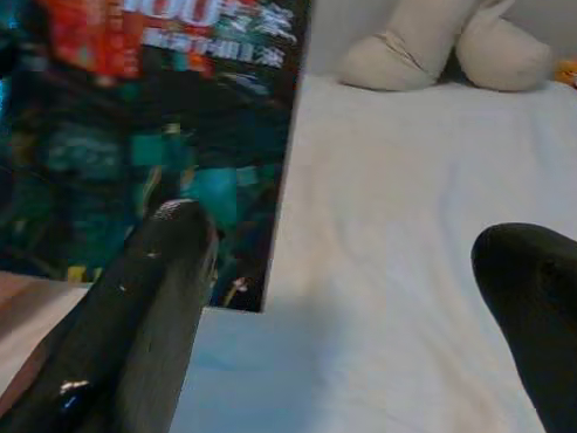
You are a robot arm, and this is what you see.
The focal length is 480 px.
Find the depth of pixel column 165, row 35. 221 millimeters
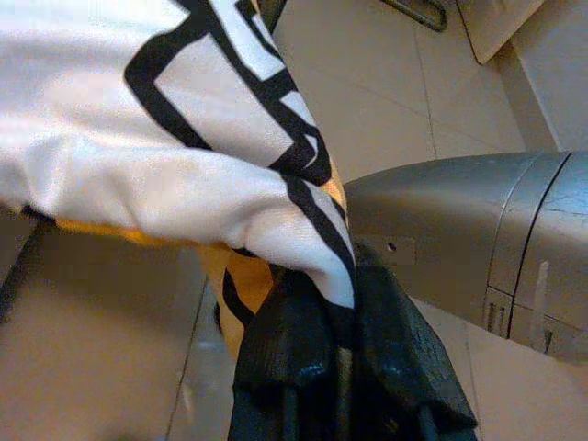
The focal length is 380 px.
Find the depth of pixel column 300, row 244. 66 millimeters
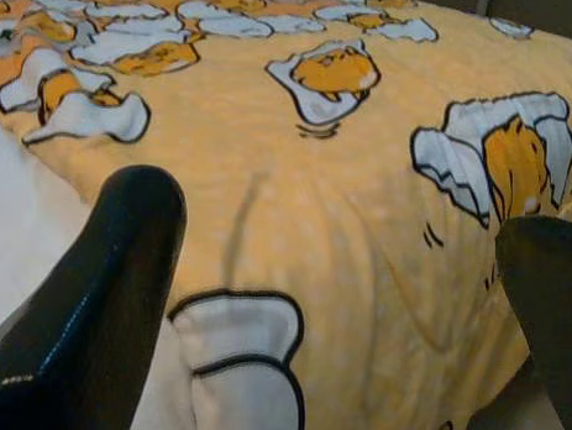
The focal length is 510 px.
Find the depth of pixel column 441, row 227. 450 millimeters
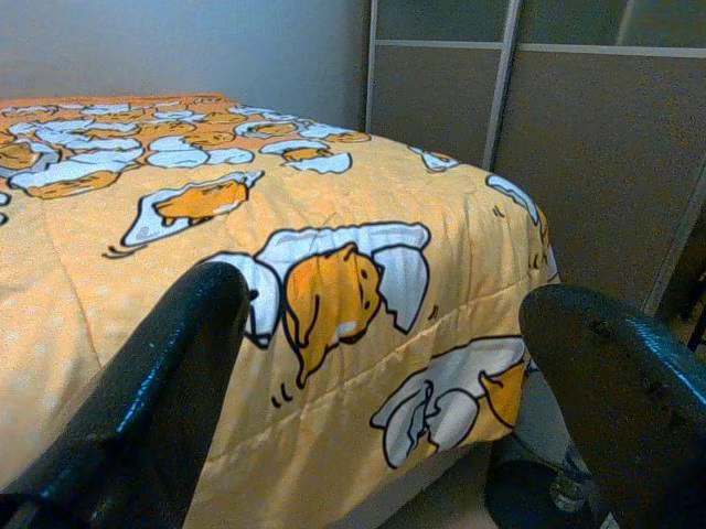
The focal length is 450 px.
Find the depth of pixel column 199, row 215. 567 millimeters
